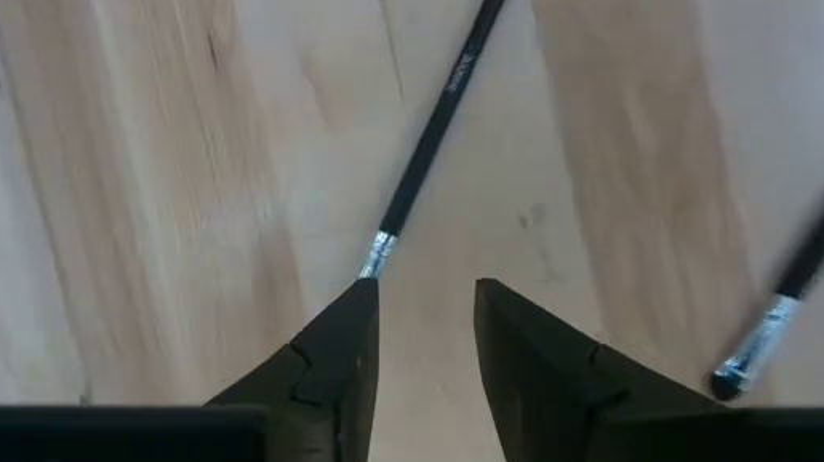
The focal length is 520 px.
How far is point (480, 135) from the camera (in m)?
0.156
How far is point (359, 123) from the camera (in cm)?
15.8
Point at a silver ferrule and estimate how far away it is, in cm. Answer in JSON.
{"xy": [740, 370], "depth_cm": 15.5}
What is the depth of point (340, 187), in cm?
15.9
